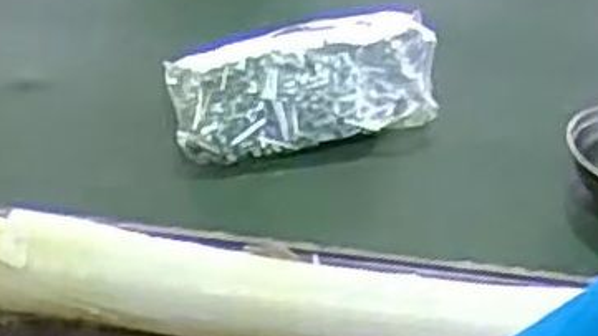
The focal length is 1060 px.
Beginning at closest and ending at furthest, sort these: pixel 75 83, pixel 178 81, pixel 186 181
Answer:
1. pixel 186 181
2. pixel 178 81
3. pixel 75 83

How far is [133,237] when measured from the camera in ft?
2.951

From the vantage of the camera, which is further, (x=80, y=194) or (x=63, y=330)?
(x=80, y=194)

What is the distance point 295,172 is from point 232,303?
0.221 meters

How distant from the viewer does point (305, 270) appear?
2.884 feet

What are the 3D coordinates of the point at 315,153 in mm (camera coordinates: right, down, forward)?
(17, -15, 1056)

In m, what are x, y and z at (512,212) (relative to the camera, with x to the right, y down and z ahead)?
(0.231, 0.049, 1.143)

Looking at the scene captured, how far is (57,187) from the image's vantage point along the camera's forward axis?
4.190 ft

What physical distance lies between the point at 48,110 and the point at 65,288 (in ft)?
1.283

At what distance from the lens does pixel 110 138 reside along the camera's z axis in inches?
49.80

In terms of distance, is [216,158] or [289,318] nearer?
[289,318]

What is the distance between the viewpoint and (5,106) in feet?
3.920

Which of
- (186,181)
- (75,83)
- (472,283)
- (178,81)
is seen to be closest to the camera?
(472,283)

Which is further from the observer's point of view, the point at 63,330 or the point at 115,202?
the point at 115,202

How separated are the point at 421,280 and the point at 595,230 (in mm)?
198

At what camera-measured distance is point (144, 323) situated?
34.90 inches

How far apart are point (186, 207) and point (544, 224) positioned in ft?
1.277

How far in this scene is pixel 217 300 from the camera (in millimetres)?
868

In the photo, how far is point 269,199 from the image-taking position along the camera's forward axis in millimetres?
1062

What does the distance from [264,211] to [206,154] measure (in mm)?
89

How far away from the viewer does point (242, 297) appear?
866mm

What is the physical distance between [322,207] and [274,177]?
0.203 ft

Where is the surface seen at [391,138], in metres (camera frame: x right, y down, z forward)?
(0.094, -0.030, 1.069)
